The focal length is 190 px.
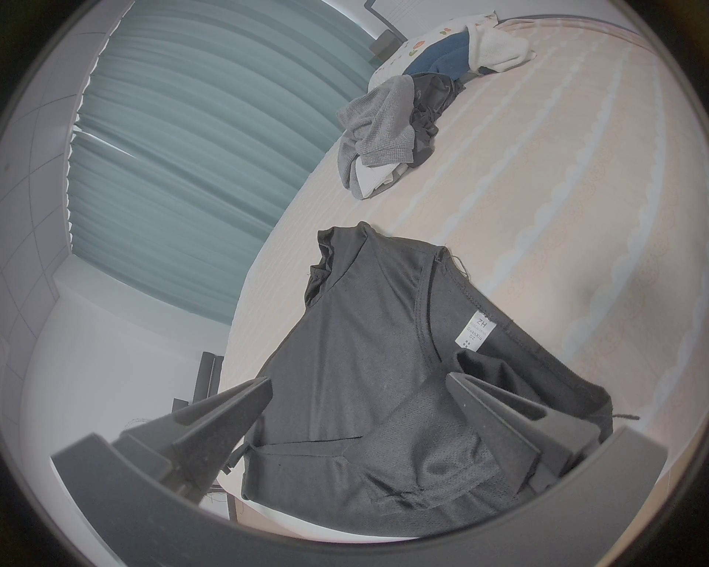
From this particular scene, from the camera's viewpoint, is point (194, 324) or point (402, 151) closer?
point (402, 151)

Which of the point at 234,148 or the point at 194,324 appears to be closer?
the point at 234,148

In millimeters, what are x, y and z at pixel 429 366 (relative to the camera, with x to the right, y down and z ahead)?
(65, 70, 150)

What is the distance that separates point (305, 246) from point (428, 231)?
15.88 inches

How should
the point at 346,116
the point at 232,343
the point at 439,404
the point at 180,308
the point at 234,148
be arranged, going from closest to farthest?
1. the point at 439,404
2. the point at 346,116
3. the point at 232,343
4. the point at 234,148
5. the point at 180,308

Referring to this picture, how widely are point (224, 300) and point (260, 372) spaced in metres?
2.117

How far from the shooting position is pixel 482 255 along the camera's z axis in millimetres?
152

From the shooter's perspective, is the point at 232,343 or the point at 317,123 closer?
the point at 232,343

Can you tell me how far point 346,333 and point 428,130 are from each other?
1.184 ft

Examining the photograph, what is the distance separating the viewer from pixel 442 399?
112 millimetres

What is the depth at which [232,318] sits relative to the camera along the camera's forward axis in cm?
231.8

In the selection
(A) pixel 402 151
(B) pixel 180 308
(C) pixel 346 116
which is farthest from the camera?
(B) pixel 180 308

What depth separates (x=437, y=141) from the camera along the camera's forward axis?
0.853ft

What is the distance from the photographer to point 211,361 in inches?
75.12

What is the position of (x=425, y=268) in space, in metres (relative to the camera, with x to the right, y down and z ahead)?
(0.073, -0.015, 0.186)

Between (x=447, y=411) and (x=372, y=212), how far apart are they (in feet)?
0.996

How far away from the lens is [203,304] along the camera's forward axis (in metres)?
2.026

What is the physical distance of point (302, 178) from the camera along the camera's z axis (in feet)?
4.468

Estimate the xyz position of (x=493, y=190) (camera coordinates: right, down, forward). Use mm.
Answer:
(145, -97, 160)

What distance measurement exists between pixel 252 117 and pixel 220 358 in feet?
8.268

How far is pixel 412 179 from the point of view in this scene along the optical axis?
10.74 inches

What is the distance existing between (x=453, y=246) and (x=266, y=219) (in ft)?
5.519

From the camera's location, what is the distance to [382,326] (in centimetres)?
20.9
